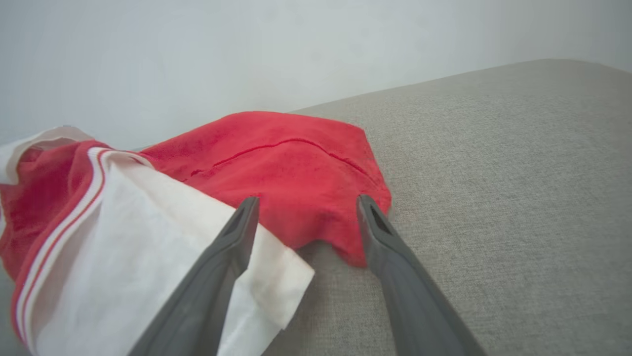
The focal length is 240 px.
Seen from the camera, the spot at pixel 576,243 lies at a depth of 133mm.
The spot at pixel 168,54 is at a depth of 532mm.
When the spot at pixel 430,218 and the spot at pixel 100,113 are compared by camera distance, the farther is the spot at pixel 100,113.
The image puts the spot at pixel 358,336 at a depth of 130mm.
